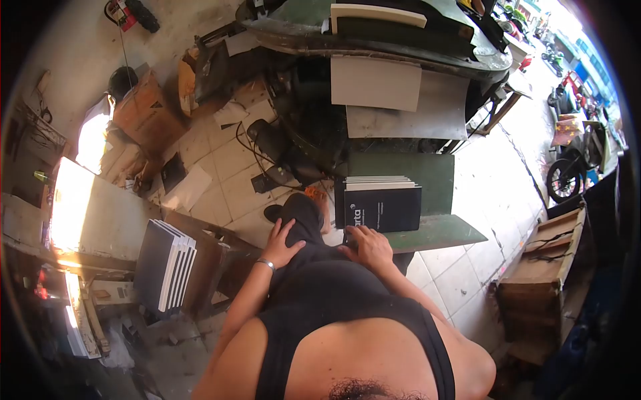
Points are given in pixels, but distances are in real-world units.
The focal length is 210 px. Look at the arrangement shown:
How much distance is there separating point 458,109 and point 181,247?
98.1 cm

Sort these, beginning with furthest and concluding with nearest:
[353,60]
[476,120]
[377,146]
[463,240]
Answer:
[476,120]
[377,146]
[463,240]
[353,60]

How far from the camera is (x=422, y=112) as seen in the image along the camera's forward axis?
561mm

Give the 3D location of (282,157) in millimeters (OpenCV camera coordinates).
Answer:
(-195, -254, 1199)

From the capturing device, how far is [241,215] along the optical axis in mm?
1150

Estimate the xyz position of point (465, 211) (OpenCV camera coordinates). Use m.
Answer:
(0.901, 0.064, 1.003)

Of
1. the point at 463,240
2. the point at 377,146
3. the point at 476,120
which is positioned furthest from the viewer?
the point at 476,120

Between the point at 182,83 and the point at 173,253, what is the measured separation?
1122mm

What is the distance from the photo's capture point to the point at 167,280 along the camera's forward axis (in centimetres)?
43.2

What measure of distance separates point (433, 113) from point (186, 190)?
1.441 m

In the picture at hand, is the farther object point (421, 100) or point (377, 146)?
point (377, 146)

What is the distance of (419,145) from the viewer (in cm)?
90.7

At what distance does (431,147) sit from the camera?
0.897 metres

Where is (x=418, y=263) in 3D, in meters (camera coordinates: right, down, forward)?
(0.567, 0.344, 0.993)

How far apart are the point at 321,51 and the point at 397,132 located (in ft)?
1.083

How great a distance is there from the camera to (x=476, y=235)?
1.668ft

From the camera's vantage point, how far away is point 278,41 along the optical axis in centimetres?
41.0

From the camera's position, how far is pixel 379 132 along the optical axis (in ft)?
1.937

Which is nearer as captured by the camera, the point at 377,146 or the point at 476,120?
the point at 377,146

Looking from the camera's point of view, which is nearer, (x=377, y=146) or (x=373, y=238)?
(x=373, y=238)

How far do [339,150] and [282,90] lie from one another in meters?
0.376

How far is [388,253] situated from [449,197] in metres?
0.419

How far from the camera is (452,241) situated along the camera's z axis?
20.19 inches
